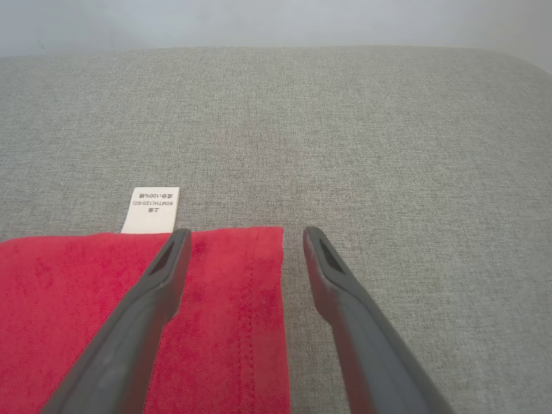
Report the depth value at the white label. Roughly is fine. 15 cm
the depth at the red cloth? Roughly is fine. 13 cm
Can the hand, opened 4.1 cm, get around the white label? (Y/N) Y
